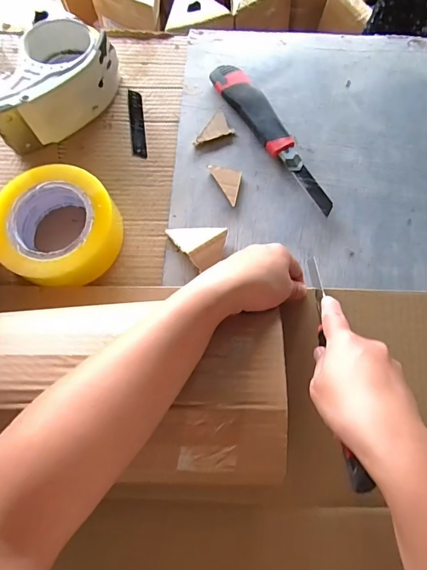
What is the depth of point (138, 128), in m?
0.48
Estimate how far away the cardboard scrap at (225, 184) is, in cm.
45.8
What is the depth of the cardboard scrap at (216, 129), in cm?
47.7
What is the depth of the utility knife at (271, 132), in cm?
47.1
